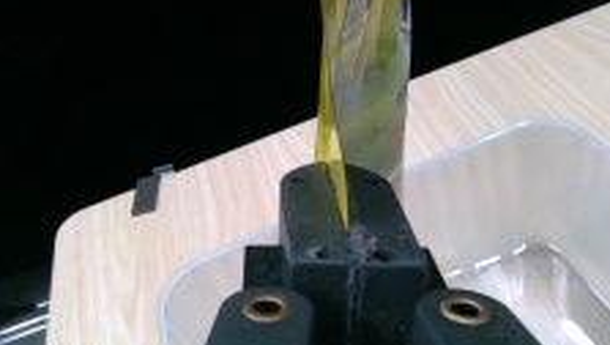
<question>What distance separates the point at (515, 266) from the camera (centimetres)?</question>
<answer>36.7</answer>
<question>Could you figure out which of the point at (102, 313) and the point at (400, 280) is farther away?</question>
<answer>point at (102, 313)</answer>
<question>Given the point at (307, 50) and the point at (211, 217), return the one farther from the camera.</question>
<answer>point at (307, 50)</answer>
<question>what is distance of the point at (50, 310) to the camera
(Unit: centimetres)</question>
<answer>44.6</answer>
